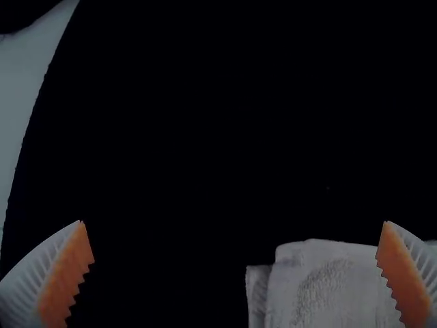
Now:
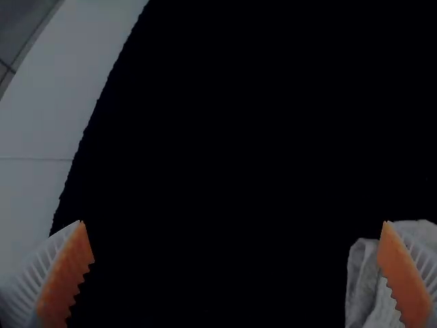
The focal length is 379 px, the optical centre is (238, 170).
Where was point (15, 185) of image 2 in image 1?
out of view
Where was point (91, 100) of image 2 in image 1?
[11, 168]
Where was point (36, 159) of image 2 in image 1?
out of view
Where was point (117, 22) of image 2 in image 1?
[26, 84]
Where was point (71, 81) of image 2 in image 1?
out of view
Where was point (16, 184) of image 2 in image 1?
out of view
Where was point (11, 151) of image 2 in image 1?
out of view
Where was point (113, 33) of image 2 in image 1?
[23, 97]
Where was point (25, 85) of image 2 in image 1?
out of view
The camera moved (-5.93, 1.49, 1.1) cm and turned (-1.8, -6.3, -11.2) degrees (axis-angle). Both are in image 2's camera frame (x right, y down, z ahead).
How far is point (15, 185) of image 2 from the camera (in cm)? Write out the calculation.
Match in image 1: out of view, so can't triangulate
Depth ≈ 35.3 cm
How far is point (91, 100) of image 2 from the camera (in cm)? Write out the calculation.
Match in image 1: (11, 168)
Lens distortion: too large to triangulate
Depth ≈ 40.0 cm
